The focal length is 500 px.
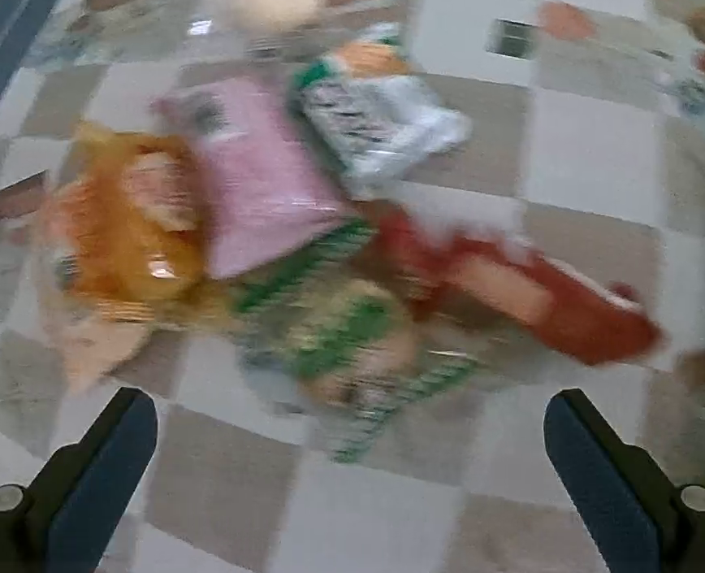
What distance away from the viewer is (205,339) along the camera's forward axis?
0.21m

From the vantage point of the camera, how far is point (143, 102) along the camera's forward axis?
0.26 meters

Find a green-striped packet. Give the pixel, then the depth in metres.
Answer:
(349, 339), 0.178 metres

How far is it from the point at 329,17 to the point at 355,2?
17mm

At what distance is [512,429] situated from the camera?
7.01 inches

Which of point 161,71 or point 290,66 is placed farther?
point 161,71

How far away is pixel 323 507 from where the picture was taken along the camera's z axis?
18.5 centimetres

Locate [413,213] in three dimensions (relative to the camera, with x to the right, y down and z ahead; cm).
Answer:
(2.6, -3.1, 20.8)

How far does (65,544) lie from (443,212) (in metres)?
0.18

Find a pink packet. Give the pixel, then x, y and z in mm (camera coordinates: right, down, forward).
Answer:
(261, 177), at (-35, -41, 185)

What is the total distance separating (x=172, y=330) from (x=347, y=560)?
0.13m

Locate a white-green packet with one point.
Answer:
(378, 112)

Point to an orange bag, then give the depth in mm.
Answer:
(125, 224), 183 mm

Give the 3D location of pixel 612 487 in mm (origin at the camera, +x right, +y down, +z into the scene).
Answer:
(47, 37, 77)

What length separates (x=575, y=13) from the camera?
21.5 centimetres

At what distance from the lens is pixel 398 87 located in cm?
19.6

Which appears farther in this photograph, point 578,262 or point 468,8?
point 468,8

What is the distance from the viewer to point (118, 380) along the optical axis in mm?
217

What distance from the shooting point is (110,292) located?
0.640 ft

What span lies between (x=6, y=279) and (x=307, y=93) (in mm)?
211

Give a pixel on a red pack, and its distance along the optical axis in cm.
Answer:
[538,289], 15.0 cm

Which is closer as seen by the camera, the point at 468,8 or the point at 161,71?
the point at 468,8
